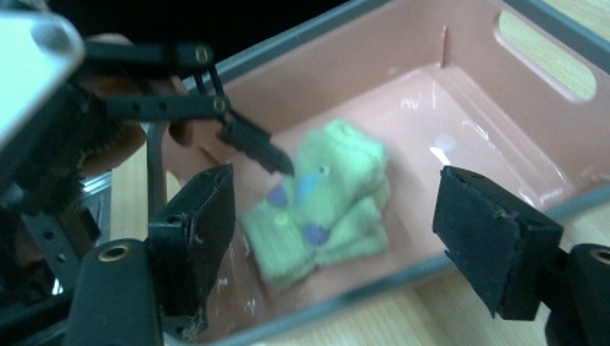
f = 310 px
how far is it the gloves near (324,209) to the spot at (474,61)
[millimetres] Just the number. 178
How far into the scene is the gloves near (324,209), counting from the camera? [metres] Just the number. 0.202
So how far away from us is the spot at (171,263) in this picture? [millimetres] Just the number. 66
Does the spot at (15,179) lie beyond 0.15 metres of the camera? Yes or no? No
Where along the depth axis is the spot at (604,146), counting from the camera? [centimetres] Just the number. 17.2
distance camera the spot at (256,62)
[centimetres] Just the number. 24.7
